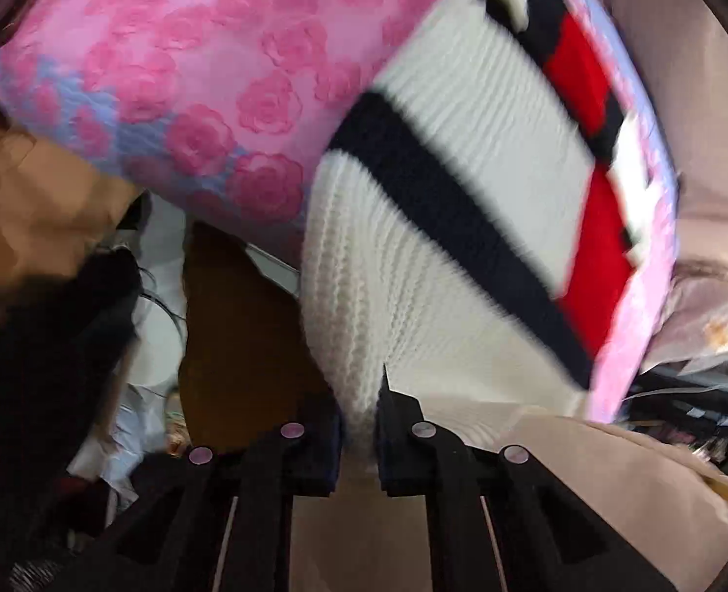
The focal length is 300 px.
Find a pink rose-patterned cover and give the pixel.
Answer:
(202, 88)

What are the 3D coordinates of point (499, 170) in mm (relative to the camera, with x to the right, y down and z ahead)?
(66, -61, 126)

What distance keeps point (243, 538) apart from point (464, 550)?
40mm

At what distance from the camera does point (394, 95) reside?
92 mm

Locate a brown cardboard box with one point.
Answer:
(241, 348)

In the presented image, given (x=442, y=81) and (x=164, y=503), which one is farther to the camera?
(x=442, y=81)

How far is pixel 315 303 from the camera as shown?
8.6cm

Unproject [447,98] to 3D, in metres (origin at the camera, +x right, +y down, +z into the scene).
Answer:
(0.034, -0.080, 0.100)

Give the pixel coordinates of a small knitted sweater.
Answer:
(457, 181)

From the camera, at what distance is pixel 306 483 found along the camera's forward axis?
2.30 inches

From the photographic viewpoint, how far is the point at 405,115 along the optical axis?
94mm

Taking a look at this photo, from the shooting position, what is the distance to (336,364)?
0.285 ft

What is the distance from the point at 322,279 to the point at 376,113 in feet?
0.20

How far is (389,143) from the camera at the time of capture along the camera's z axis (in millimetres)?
94

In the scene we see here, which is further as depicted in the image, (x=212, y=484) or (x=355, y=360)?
(x=355, y=360)

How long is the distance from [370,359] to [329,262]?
3.1 centimetres

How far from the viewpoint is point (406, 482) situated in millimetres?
61

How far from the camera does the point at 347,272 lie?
0.09m

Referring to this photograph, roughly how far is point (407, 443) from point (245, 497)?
1.64 inches

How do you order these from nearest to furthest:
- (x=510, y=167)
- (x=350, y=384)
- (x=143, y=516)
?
(x=143, y=516) → (x=350, y=384) → (x=510, y=167)
